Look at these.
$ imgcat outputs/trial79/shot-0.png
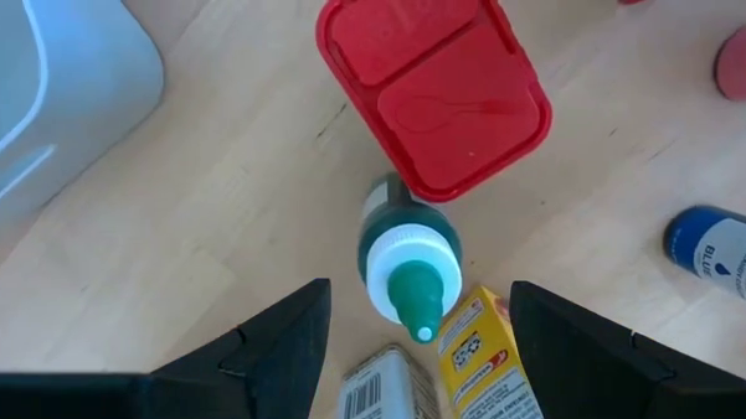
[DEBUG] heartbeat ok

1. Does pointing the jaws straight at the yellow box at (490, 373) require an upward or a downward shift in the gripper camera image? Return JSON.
{"estimate": "down"}
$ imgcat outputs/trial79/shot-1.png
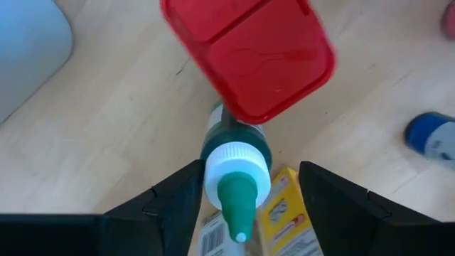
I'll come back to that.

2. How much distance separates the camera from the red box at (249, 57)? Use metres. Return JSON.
{"estimate_m": 0.087}
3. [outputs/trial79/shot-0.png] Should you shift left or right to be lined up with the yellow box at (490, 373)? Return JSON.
{"estimate": "right"}
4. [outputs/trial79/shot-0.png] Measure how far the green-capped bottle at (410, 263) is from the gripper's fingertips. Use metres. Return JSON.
{"estimate_m": 0.010}
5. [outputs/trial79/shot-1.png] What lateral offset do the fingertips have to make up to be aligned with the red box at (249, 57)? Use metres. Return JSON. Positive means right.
{"right_m": -0.003}
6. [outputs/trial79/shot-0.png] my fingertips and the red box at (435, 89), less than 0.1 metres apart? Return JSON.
{"estimate": true}
